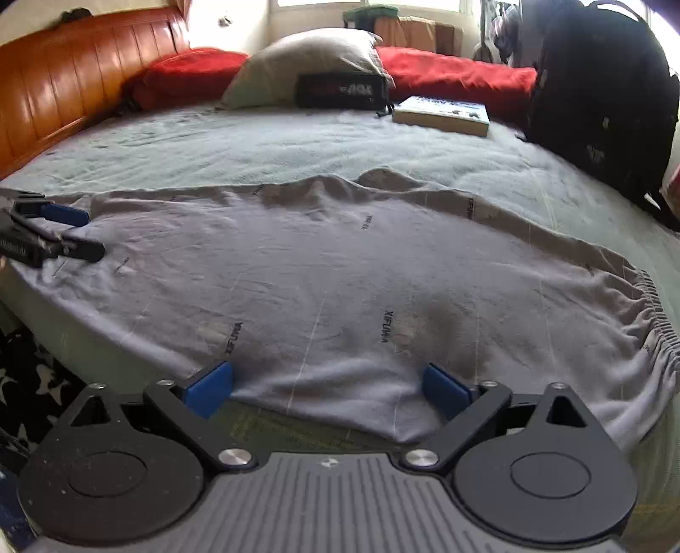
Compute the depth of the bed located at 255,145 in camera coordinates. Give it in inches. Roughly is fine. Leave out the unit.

16

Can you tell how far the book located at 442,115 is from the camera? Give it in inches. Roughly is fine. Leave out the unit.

19

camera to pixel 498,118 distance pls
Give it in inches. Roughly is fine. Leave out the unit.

25

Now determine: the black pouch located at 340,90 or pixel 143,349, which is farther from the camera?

black pouch located at 340,90

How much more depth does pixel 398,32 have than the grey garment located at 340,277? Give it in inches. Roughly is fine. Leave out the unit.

45

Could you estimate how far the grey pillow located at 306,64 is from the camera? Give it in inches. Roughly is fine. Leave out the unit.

25

